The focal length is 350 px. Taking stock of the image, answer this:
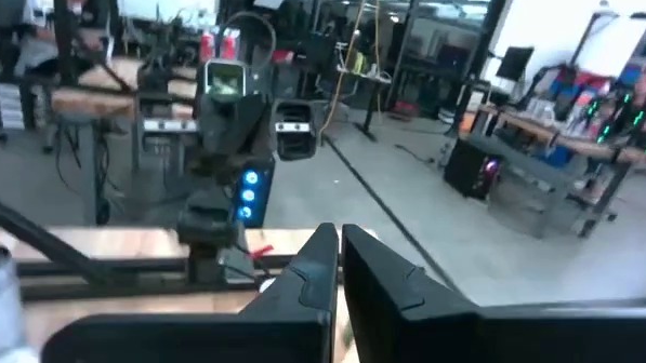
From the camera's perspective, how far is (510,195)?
3.570 m

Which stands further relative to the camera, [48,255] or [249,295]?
[249,295]

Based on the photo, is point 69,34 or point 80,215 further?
point 80,215

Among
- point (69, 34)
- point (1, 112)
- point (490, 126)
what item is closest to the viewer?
point (69, 34)

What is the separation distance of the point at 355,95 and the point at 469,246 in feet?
8.727

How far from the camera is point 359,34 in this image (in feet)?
13.686

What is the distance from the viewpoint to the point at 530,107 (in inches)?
127.51

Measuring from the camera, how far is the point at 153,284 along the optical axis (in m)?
0.543

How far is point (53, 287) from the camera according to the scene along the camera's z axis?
0.500 m

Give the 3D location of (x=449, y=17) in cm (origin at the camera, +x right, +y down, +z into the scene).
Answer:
(166.1, -215.4, 464.4)

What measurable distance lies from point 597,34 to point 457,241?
2.548 m

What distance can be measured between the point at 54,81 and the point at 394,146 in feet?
12.336

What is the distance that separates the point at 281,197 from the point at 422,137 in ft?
10.345

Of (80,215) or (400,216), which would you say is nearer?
(80,215)

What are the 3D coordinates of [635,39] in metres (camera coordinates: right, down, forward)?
(2.817, -1.281, 3.227)

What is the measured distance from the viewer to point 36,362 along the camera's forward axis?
0.297m

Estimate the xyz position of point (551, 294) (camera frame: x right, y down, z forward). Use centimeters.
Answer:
(145.7, 72.2, 226.9)

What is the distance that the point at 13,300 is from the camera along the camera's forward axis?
366 mm

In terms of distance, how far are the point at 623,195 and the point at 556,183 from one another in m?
2.314

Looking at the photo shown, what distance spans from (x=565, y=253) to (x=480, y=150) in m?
1.136

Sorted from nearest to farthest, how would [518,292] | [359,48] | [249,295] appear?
[249,295]
[518,292]
[359,48]

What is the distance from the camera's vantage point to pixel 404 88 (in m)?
5.163

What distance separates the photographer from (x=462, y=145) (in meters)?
3.664
